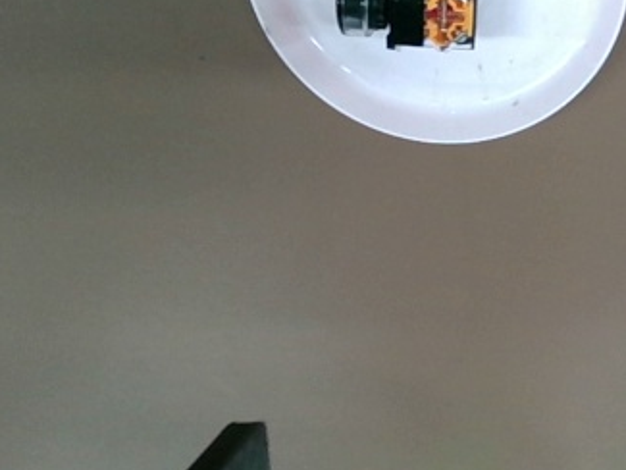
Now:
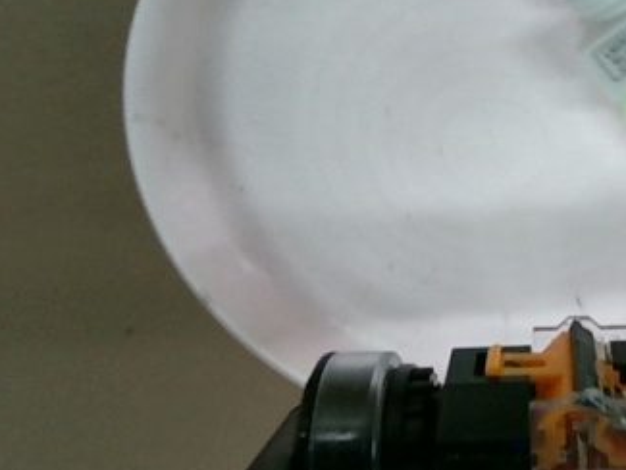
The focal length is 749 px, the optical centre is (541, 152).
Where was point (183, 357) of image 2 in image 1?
[235, 79]
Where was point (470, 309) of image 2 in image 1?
[416, 64]
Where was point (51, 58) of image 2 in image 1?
out of view
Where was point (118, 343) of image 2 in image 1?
[194, 65]
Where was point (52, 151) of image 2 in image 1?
out of view
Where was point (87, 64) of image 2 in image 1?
out of view
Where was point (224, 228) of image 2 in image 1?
out of view
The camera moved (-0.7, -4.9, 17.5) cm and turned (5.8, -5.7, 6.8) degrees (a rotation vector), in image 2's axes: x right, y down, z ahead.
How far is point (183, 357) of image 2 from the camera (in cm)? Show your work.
Match in image 1: (235, 79)
Lens distortion: small
Without the rotation = (235, 79) rotated by (-5.8, 5.7, -6.8) degrees = (318, 187)
Shift in y = 187 − 357 = -170 px
Pixels from centre = 187 − 152 = 35 px
Depth = (focal length × move down − pixels from centre × move ahead) ÷ shift = (749 × (-4.9) − 35 × 17.5) ÷ (-170) = (-3670.1 − 612.5) ÷ (-170) = -4282.6 ÷ (-170) = 25.2 cm
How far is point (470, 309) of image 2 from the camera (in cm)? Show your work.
Match in image 1: (416, 64)
Lens distortion: small
Without the rotation = (416, 64) rotated by (-5.8, 5.7, -6.8) degrees = (487, 151)
Shift in y = 151 − 309 = -158 px
Pixels from centre = 151 − 152 = -1 px
Depth = (focal length × move down − pixels from centre × move ahead) ÷ shift = (749 × (-4.9) − (-1) × 17.5) ÷ (-158) = (-3670.1 − (-17.5)) ÷ (-158) = -3652.6 ÷ (-158) = 23.1 cm
